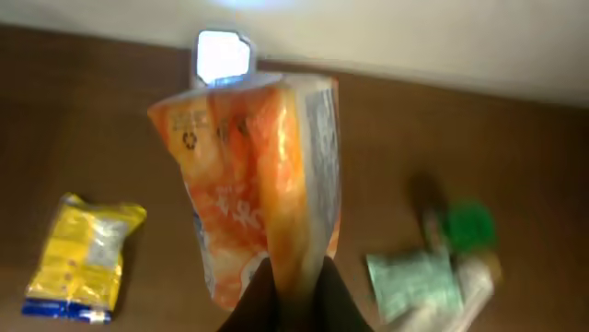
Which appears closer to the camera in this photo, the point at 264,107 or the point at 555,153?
the point at 264,107

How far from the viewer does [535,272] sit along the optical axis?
48.1 cm

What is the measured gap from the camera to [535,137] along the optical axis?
1.854ft

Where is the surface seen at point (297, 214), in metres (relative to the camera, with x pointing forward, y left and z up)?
(0.071, -0.001, -0.012)

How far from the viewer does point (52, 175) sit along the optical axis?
19.28 inches

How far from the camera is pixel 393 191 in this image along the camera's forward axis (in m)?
0.514

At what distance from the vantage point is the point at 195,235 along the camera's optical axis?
471 millimetres

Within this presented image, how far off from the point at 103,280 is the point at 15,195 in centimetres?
21.5

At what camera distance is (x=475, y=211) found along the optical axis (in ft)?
1.373

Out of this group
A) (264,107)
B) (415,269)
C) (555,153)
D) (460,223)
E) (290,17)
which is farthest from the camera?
(555,153)

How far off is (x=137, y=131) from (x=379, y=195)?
43.6cm

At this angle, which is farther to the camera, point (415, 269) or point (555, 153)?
point (555, 153)

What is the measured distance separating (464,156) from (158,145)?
0.548m

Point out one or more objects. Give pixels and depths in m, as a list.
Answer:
- pale wall (442, 37): 0.484 m
- blurred green pouch (415, 286): 0.426 m

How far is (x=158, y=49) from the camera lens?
0.583 metres

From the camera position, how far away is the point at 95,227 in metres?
0.447

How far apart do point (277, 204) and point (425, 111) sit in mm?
575

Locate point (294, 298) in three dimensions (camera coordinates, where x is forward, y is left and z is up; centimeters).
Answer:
(7.4, -0.1, -3.3)
